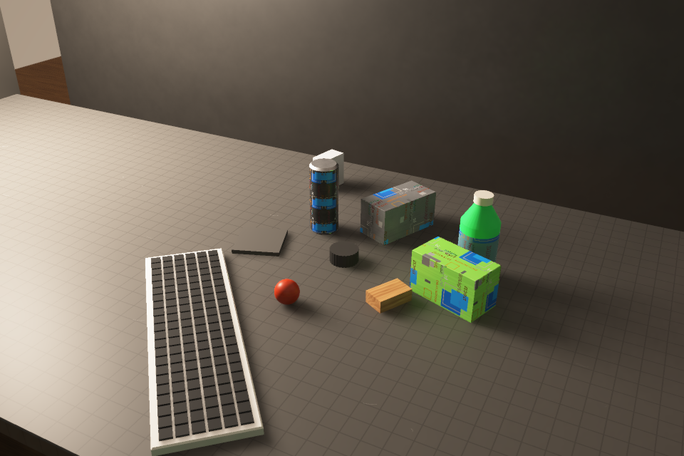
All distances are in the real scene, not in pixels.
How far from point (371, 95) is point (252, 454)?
107.4cm

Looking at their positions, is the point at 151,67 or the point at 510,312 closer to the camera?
the point at 510,312

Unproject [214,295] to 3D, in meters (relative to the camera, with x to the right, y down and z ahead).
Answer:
(-0.197, 0.104, 1.018)

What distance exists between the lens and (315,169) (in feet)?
3.805

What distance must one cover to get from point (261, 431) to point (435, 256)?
0.385 meters

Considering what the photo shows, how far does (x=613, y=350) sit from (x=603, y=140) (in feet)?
2.117

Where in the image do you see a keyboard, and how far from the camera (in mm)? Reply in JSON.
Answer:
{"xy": [196, 355], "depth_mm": 893}

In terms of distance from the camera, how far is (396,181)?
1.431 meters

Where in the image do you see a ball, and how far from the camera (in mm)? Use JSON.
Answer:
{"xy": [286, 291], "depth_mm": 1003}

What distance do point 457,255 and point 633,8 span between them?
681 mm

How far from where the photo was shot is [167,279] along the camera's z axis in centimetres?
105.8

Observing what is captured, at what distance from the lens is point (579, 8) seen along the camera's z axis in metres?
1.344

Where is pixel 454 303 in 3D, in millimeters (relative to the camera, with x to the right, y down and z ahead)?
(170, 115, 1001)

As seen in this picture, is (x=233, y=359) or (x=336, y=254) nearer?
(x=233, y=359)

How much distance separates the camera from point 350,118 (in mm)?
1700

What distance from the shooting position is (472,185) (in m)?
1.625

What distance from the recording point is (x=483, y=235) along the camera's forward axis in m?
1.025

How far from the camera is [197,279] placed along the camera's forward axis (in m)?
1.056
